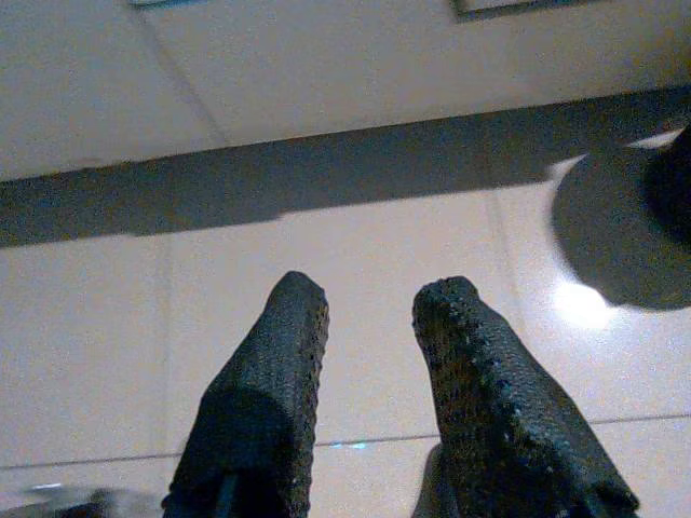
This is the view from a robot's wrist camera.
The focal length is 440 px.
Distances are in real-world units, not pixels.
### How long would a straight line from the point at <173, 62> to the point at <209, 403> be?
0.575 m.

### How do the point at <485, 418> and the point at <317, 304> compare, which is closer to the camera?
The point at <485, 418>.

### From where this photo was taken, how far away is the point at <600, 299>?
0.657 m.

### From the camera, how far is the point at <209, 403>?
0.063 m.

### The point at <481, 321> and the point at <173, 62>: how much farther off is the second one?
0.463 m.

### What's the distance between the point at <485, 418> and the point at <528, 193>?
0.739 m.

